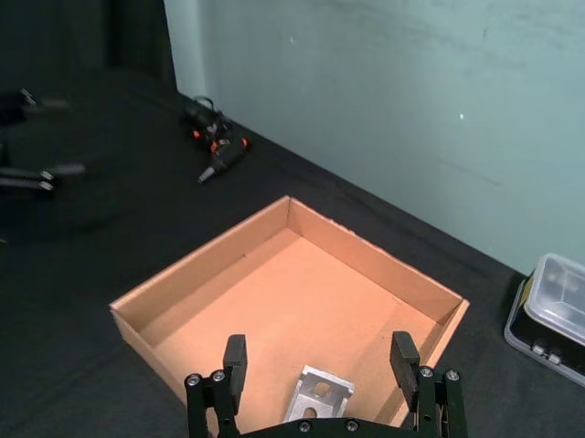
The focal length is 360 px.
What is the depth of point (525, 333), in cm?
30.1
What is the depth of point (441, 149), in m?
0.664
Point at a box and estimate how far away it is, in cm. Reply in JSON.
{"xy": [545, 328], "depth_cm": 28.8}
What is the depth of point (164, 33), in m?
0.872
